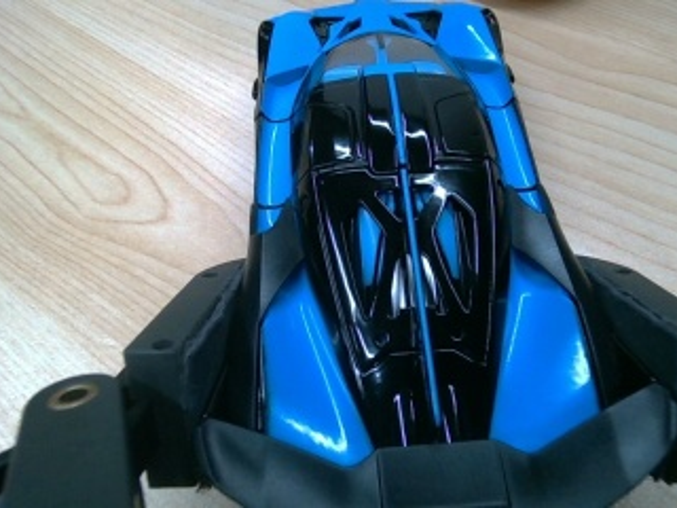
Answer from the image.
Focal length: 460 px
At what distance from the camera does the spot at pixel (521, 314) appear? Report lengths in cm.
Around 7.1 centimeters
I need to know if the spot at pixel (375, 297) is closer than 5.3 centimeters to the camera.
No
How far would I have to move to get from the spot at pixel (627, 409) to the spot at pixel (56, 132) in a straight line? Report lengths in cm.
Around 16.5 centimeters
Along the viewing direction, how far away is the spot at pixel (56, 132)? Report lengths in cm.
Around 14.8 centimeters
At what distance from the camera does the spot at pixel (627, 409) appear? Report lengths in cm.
Around 5.8 centimeters
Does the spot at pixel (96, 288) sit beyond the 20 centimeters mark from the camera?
No
